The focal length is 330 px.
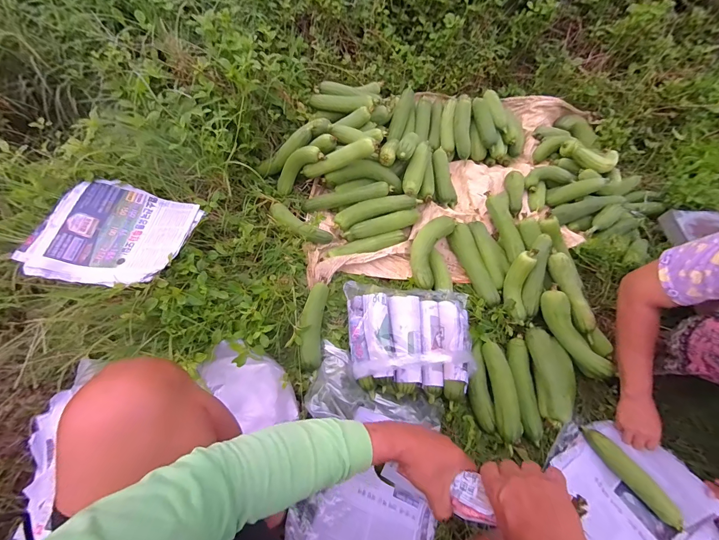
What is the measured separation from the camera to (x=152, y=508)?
255 mm

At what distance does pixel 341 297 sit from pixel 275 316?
7.56 inches

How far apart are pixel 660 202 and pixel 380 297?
1042 mm

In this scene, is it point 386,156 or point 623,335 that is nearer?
point 623,335

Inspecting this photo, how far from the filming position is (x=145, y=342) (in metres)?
0.659

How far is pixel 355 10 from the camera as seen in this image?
1.195m

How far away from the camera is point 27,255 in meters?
0.698

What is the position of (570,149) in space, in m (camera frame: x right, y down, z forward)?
(0.714, -0.407, 1.117)

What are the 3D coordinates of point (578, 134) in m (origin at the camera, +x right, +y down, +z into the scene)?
(0.834, -0.514, 1.253)

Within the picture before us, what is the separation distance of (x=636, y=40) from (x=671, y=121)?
324 mm

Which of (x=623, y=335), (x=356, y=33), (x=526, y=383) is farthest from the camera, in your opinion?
(x=356, y=33)

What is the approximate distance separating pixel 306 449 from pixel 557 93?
1485 mm

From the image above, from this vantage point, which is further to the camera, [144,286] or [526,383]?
[526,383]

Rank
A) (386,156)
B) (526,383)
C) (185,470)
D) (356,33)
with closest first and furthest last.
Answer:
(185,470) → (526,383) → (386,156) → (356,33)

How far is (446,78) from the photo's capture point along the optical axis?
4.161 feet

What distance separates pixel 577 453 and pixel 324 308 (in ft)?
2.261

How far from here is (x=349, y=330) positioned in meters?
0.837

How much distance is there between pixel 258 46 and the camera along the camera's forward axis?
1030 mm

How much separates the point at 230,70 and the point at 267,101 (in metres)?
0.148

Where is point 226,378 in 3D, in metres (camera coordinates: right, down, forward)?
(-0.295, 0.241, 0.728)

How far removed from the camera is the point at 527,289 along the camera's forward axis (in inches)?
36.25

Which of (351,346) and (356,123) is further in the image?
(356,123)

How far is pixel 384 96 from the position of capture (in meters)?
1.267
